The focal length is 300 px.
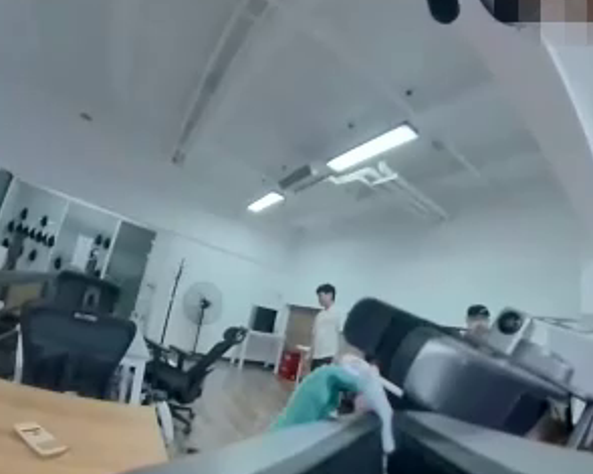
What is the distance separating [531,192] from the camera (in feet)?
8.682

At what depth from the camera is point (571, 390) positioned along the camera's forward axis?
4.40 inches

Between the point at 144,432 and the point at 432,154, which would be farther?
the point at 432,154

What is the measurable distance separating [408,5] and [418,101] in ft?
3.303

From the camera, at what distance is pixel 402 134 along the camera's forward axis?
247.7 cm

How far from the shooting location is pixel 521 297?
94.53 inches

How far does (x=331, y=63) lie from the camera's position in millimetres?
2683

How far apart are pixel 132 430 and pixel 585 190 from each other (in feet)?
7.446

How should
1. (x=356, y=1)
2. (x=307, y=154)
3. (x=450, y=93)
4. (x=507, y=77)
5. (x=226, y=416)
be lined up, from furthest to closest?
(x=307, y=154) > (x=226, y=416) > (x=450, y=93) > (x=356, y=1) > (x=507, y=77)

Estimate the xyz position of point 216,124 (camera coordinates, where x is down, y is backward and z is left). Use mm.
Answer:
(-1440, -3958, 1056)

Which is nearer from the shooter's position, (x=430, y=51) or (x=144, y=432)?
(x=144, y=432)

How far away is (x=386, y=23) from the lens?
6.910ft

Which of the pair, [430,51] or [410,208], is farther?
[410,208]

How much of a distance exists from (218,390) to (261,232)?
2.928 m

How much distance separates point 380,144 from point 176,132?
3400 millimetres

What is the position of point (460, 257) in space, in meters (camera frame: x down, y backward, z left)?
(0.220, -3.151, -1.880)

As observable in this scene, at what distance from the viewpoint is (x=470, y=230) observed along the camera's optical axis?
3.154 m

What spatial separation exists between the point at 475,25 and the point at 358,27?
6.031ft

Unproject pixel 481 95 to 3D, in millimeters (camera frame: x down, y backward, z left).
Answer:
(-1347, -2304, -1594)

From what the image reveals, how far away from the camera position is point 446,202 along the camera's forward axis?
3.574m

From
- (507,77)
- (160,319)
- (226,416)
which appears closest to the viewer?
(507,77)

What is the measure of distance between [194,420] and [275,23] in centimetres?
365.4

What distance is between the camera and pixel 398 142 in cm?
259.8
